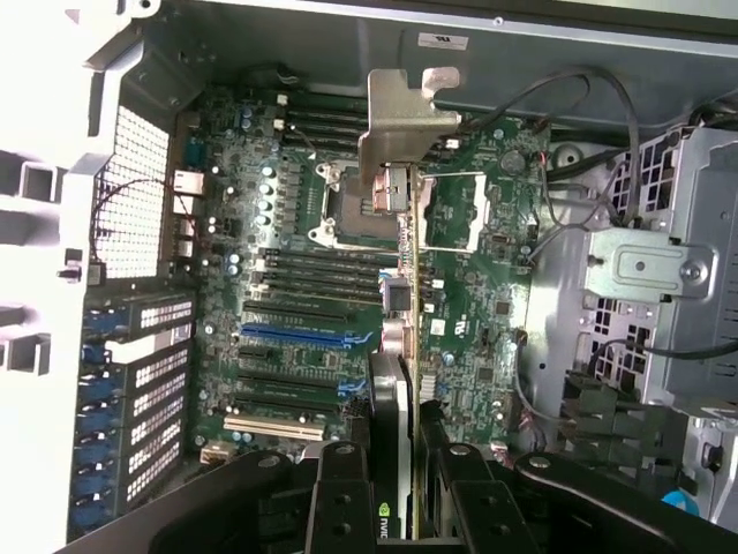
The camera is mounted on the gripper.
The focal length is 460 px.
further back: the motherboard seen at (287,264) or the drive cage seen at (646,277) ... motherboard
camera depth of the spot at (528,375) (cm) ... 40.6
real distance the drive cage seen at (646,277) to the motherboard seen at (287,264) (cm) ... 27.2
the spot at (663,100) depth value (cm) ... 32.5
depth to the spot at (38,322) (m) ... 0.416
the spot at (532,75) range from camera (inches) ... 12.1
